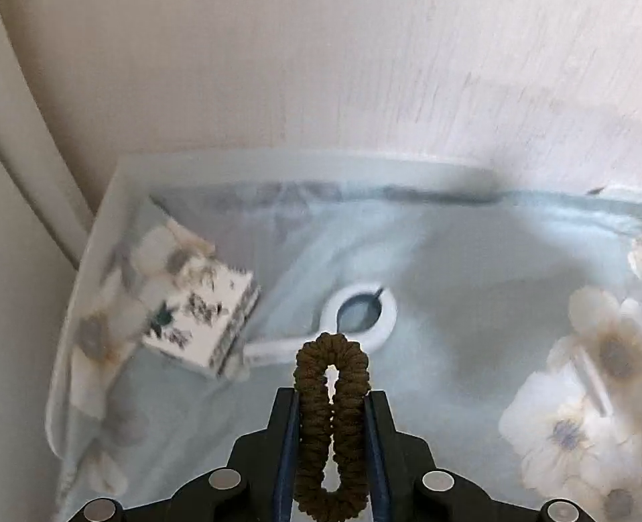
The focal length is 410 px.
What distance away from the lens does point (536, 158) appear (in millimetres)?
286

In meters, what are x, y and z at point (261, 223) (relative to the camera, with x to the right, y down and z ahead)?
(-0.047, -0.030, 0.327)

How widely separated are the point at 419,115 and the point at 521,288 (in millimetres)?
153

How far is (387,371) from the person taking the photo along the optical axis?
0.27 metres

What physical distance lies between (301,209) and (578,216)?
0.819 feet

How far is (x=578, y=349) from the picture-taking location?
10.91 inches

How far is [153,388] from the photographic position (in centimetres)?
25.5

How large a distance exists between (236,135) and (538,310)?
267mm

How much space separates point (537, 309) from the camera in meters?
0.29

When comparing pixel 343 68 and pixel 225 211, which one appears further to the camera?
pixel 225 211

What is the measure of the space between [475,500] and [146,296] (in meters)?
0.27

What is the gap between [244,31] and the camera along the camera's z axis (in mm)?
225

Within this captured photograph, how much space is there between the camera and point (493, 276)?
11.96 inches

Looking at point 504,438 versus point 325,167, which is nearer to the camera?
point 504,438

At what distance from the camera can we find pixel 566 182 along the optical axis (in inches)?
11.79

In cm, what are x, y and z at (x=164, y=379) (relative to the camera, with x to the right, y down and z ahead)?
(-10.8, 7.8, 25.8)
